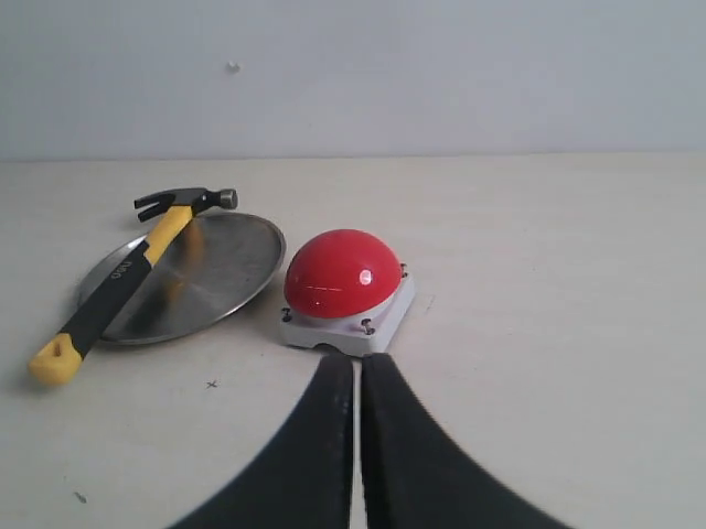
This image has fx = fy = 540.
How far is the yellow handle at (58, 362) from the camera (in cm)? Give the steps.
Actual size ≈ 3.3 cm
Edge pixels: (43, 347), (72, 376)
Apparent size = √((72 − 43)² + (376 − 347)²) = 41 px
Distance from the camera = focal length × actual size / apparent size = 540 × 3.3 / 41 = 43.5 cm
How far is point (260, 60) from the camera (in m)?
0.693
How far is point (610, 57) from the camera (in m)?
0.547
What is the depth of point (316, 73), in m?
0.674
